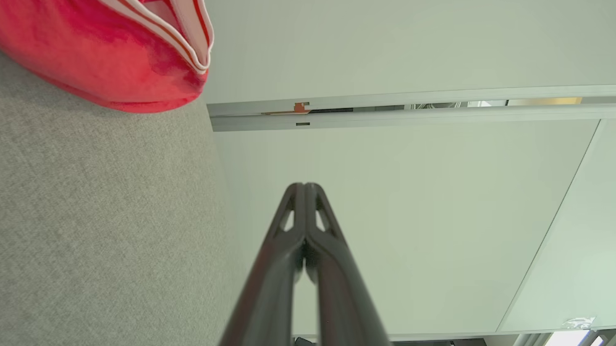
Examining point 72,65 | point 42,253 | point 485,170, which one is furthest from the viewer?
point 485,170

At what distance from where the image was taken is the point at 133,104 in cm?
19.2

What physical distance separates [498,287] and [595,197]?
415 mm

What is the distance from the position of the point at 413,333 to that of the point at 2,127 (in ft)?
4.485

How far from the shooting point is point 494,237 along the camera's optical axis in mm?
935

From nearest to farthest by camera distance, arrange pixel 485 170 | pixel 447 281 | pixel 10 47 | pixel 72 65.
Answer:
pixel 10 47 → pixel 72 65 → pixel 485 170 → pixel 447 281

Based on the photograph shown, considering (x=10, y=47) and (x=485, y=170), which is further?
(x=485, y=170)

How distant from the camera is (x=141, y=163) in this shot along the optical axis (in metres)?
0.236

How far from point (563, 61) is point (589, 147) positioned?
269 millimetres

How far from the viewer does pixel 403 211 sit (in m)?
0.884

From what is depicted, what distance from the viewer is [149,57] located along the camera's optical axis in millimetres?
161

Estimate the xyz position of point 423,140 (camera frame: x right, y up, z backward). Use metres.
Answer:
(0.289, 0.081, -0.768)

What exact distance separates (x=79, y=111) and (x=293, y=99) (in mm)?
563

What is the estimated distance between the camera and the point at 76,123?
0.571 feet

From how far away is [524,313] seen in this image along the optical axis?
113.8cm

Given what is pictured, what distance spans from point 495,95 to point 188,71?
2.410 feet

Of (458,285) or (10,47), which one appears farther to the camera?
(458,285)

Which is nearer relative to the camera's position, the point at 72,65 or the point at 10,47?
the point at 10,47

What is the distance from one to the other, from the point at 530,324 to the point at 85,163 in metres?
1.541

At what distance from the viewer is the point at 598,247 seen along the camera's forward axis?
0.948 metres

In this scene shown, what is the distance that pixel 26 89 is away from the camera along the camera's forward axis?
0.472ft

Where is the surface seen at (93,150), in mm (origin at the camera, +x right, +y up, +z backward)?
(-140, 15, -187)

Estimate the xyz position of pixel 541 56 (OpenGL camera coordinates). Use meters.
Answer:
(0.505, 0.253, -0.657)
